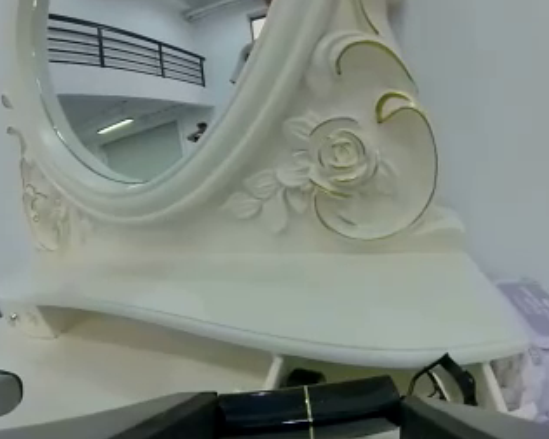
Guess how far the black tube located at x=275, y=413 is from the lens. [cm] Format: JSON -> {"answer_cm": 8}
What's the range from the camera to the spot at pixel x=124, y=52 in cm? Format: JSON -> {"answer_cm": 410}
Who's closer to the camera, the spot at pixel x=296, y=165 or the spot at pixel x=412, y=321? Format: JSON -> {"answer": "spot at pixel x=412, y=321"}
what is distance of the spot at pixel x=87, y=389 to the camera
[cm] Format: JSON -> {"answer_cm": 23}
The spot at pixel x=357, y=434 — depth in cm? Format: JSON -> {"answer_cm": 7}
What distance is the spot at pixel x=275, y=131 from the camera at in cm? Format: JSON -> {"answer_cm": 24}
